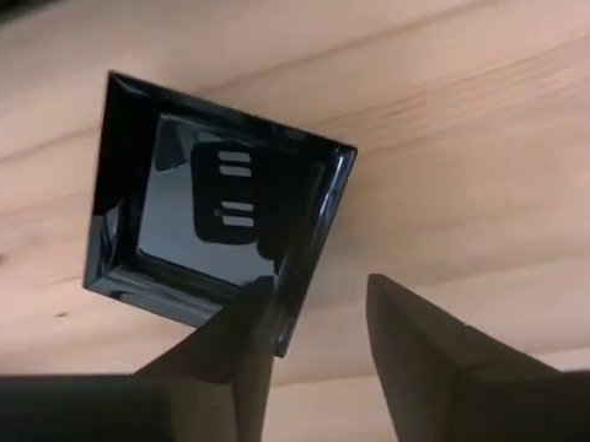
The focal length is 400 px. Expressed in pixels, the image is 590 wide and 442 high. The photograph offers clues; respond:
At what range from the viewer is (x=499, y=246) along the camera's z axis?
11.3cm

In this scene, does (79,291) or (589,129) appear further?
(79,291)

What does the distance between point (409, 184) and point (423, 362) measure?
5.3cm

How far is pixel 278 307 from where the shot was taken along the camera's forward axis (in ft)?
0.377

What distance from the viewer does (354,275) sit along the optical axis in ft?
0.399

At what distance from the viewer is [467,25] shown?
9.7 centimetres

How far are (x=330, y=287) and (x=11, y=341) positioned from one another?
0.413ft

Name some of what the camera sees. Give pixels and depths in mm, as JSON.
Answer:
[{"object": "small square black plate", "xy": [209, 214], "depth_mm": 114}]

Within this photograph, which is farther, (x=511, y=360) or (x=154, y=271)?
(x=154, y=271)

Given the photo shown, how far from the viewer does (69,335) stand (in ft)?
0.475

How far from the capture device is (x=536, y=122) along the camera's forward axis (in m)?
0.102

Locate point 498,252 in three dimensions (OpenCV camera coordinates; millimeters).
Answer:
(57, 9, 113)

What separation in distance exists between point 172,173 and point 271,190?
0.028 meters

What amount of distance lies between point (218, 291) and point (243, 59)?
6.7 cm

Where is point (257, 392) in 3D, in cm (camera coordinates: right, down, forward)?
(-0.7, 3.3, 7.6)

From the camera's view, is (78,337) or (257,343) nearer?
(257,343)

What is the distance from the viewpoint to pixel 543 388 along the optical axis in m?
0.045

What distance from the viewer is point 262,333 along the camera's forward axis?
0.256 ft
